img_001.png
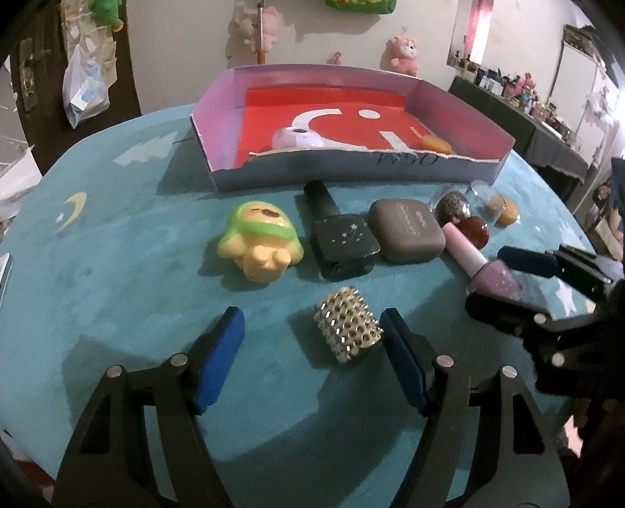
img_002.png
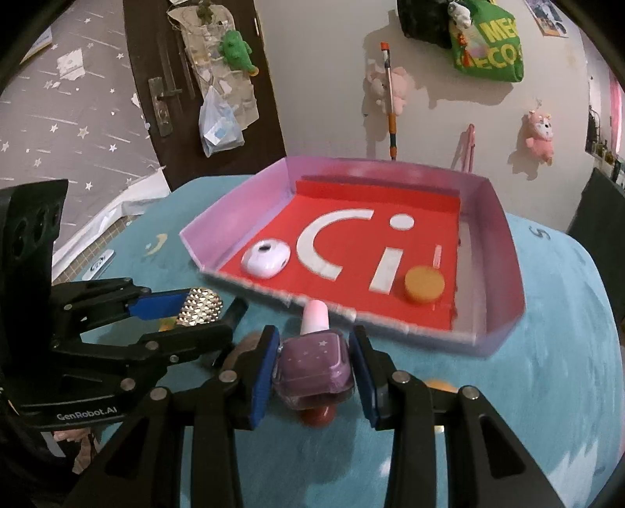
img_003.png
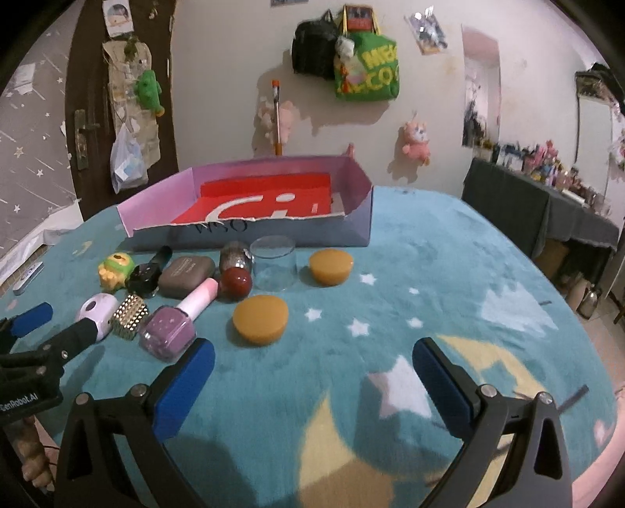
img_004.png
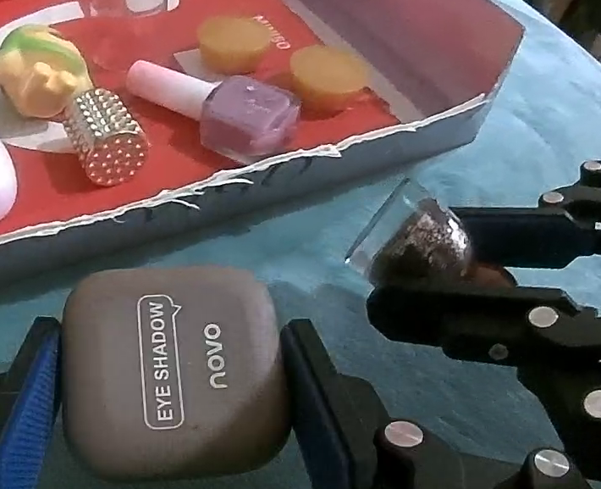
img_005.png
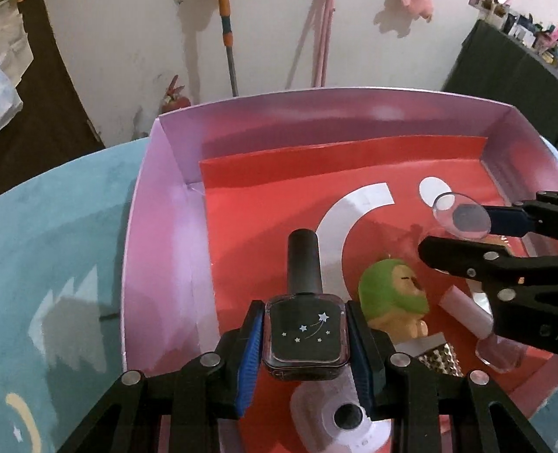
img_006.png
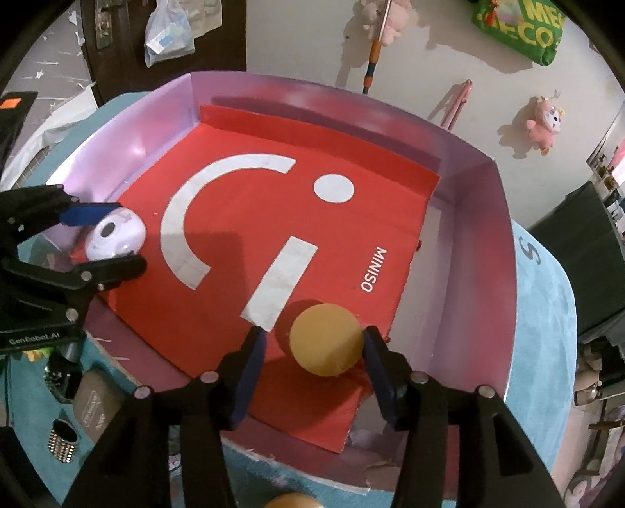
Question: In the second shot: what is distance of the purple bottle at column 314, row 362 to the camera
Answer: Approx. 10.0 cm

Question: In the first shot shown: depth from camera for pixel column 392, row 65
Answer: Approx. 92.3 cm

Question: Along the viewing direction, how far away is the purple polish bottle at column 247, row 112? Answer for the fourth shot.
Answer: Approx. 20.3 cm

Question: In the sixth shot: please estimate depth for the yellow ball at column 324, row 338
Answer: Approx. 11.7 cm

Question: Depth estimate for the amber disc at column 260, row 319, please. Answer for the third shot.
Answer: Approx. 14.9 cm

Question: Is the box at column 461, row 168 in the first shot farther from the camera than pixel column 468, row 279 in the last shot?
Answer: Yes

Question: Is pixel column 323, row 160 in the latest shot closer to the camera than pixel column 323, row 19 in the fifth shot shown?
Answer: Yes

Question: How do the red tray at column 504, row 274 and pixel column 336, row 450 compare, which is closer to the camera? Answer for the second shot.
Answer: Pixel column 336, row 450

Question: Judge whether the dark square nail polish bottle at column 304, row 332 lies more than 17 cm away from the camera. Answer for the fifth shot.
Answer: No

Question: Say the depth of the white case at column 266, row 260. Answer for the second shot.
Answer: Approx. 24.0 cm

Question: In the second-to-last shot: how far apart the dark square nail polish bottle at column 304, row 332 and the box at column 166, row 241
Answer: Approx. 8.9 cm

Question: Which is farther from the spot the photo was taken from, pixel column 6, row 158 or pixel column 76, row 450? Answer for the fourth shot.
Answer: Pixel column 6, row 158

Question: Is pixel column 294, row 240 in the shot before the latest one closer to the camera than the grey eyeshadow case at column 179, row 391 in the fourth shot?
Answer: No

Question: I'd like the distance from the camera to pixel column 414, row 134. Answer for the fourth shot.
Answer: Approx. 19.9 cm

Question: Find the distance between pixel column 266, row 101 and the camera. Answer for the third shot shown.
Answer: Approx. 104.5 cm

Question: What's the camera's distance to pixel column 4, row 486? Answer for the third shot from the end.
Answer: Approx. 6.6 cm

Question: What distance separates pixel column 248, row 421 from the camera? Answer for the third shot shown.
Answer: Approx. 10.6 cm

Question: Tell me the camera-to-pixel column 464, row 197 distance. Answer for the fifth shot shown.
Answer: Approx. 13.2 cm

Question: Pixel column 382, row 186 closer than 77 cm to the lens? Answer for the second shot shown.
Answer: Yes

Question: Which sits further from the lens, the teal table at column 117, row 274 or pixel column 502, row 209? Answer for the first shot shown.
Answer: Pixel column 502, row 209

